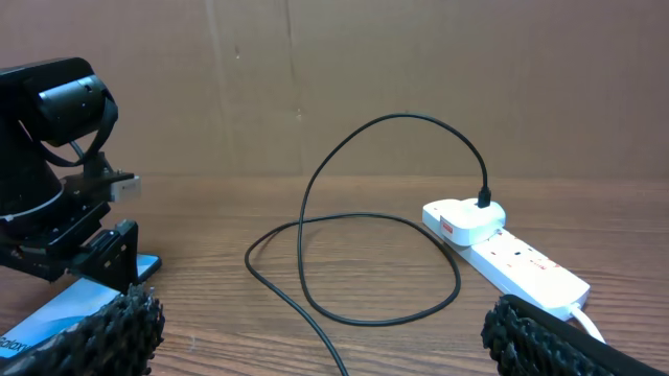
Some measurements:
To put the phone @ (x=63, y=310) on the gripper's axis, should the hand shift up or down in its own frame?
Down.
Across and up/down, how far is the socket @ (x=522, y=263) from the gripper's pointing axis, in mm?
Right: 194 millimeters, then down: 143 millimeters.
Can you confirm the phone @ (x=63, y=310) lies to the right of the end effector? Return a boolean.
False
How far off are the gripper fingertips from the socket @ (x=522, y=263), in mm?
320 millimeters.
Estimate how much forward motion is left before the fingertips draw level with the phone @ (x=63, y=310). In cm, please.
19.3 centimeters.
